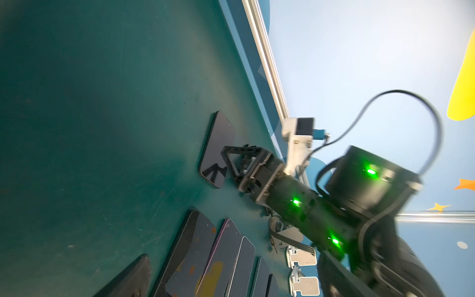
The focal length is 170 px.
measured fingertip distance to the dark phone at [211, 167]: 21.7 cm
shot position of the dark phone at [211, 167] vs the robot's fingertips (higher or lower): higher
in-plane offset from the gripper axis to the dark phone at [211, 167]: 4.2 cm to the left, 6.5 cm down
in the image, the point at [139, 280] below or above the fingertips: below
